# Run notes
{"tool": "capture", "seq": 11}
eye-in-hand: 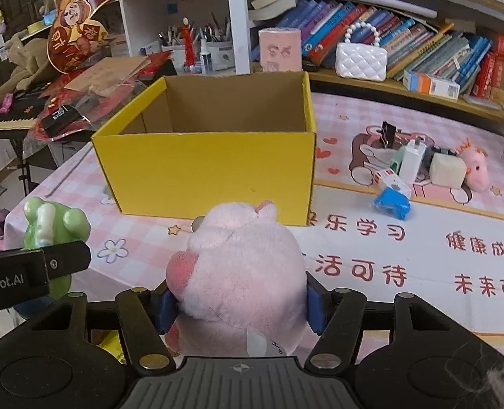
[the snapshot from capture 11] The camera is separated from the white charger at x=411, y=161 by 368 mm.
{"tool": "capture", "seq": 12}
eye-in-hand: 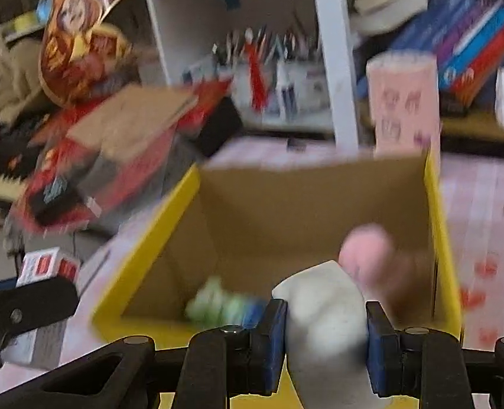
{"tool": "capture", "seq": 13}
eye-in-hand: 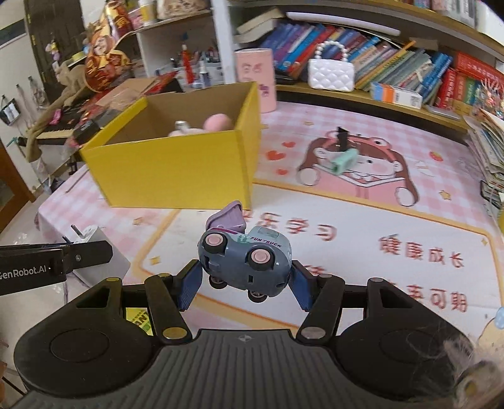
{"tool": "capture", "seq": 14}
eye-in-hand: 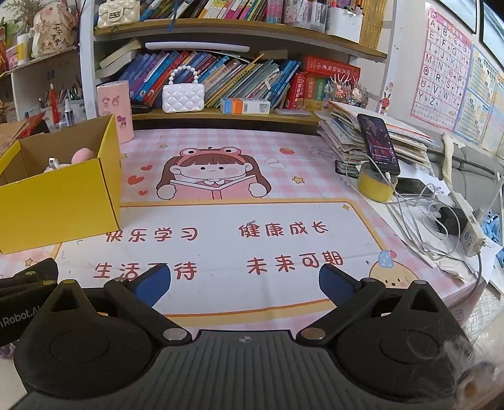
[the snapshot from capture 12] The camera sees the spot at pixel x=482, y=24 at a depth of 552 mm.
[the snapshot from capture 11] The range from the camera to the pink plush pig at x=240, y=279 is 105 mm.
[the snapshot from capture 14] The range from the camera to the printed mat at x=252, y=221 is 358 mm.
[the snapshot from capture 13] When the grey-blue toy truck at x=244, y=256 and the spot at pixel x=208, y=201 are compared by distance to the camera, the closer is the grey-blue toy truck at x=244, y=256.
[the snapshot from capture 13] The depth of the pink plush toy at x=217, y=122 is 354 mm.
